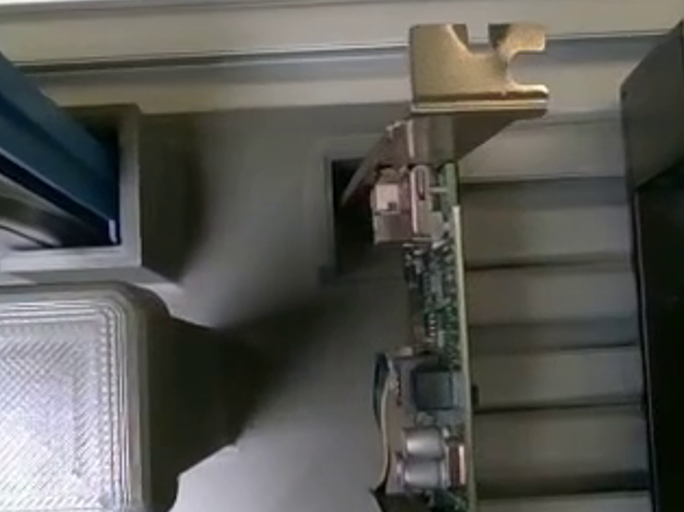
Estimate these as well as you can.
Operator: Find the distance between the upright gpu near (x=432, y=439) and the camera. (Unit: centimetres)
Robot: ~15.6 cm
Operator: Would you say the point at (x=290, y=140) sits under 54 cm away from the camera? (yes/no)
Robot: yes
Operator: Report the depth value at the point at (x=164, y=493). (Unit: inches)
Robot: ~3.7 in
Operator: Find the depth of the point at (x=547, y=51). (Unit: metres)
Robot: ~0.246 m
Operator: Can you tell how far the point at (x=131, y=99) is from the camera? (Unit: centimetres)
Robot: ~24.6 cm
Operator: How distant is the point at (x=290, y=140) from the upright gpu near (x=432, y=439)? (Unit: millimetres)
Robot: ~110 mm
